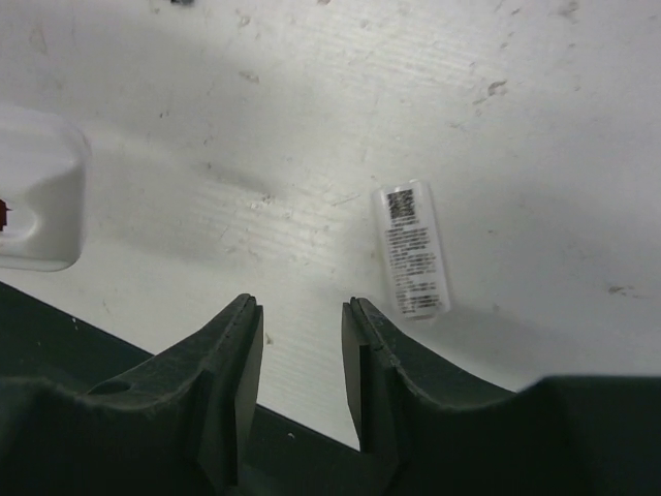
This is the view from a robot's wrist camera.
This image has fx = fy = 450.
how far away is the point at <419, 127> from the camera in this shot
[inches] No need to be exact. Estimated at 7 inches.
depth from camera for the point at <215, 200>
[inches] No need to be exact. Looks like 8 inches.
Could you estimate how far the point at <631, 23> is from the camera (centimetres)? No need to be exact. Maybe 16 centimetres.
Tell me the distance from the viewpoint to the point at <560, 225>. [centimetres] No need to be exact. The depth is 18 centimetres.
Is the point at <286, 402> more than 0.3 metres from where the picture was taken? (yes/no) No.
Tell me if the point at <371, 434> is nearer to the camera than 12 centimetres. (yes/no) Yes.
